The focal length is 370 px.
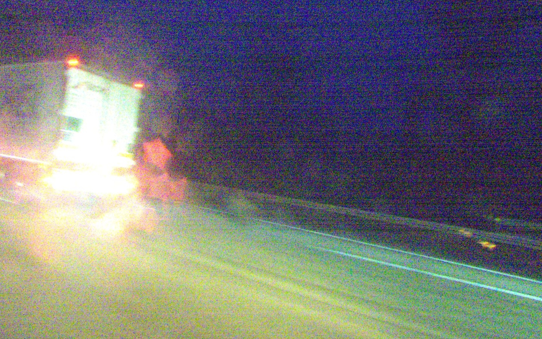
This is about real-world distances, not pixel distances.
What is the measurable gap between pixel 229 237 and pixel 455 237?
884 cm

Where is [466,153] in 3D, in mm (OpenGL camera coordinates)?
(10805, 819, -20127)

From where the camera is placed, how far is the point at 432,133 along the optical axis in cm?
2380

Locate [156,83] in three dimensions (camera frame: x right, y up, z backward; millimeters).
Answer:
(-3723, 2669, -12245)

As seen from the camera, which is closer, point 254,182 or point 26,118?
point 26,118

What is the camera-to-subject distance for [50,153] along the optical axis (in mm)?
10828

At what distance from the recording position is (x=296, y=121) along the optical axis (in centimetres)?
3175

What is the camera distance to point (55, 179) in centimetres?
1017

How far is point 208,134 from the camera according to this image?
2944 centimetres

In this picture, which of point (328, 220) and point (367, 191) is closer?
point (328, 220)

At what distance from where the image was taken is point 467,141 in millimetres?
19965

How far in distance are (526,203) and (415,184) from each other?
7257 millimetres

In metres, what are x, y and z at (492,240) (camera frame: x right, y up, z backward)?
(7.77, -2.38, -12.61)

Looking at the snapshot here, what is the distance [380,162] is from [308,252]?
794 inches

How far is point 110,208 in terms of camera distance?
11377 millimetres

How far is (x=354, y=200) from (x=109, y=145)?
1488 cm

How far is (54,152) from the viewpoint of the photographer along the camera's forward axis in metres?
10.6

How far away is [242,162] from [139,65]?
22.2 m

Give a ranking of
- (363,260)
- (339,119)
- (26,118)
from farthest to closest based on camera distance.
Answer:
(339,119), (26,118), (363,260)

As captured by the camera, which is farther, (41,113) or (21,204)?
(41,113)

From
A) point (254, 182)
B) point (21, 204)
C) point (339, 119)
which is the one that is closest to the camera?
point (21, 204)

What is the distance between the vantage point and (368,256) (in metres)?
8.60

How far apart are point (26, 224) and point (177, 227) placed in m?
3.25
